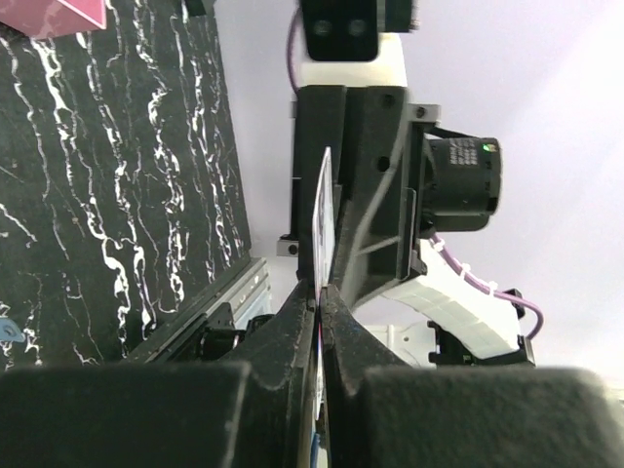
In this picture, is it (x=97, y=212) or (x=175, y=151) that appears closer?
(x=97, y=212)

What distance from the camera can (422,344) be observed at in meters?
0.51

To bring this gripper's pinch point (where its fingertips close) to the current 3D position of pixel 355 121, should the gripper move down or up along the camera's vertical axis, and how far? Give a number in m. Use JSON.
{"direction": "up", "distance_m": 0.075}

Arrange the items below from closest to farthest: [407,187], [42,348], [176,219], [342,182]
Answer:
[342,182], [407,187], [42,348], [176,219]

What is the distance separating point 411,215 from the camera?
226mm

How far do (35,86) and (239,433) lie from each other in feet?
1.45

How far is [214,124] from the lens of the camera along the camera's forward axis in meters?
0.71

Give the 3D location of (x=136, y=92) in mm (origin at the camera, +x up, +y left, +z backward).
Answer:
(171, 212, -513)

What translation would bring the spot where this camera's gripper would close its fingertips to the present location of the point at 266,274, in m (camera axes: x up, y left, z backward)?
(-0.067, 0.097, -0.749)

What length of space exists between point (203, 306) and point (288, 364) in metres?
0.60

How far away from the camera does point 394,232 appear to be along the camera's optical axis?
21.9cm

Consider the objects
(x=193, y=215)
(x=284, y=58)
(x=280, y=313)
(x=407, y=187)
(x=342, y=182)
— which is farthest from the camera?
(x=284, y=58)

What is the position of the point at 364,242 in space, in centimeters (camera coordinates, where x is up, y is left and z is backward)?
(-0.4, -2.5, -20.3)

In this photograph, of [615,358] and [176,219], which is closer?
[176,219]

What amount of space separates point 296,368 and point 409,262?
0.534 ft

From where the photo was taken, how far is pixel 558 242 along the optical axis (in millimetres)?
722

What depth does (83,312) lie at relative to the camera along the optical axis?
1.368ft

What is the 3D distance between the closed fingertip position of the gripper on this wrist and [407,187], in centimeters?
10.1

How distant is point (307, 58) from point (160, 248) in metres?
0.39

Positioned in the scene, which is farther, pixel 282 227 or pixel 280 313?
pixel 282 227

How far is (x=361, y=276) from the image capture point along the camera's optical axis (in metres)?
0.20

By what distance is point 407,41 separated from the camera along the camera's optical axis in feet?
2.26

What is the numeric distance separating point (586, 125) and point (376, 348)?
2.420 feet

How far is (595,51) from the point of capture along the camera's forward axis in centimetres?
62.5

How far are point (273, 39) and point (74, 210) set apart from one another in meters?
0.49

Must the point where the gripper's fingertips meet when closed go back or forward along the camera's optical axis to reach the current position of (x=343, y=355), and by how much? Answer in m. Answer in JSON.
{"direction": "back", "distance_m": 0.068}

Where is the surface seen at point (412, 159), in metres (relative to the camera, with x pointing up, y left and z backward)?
(0.040, -0.054, -0.225)
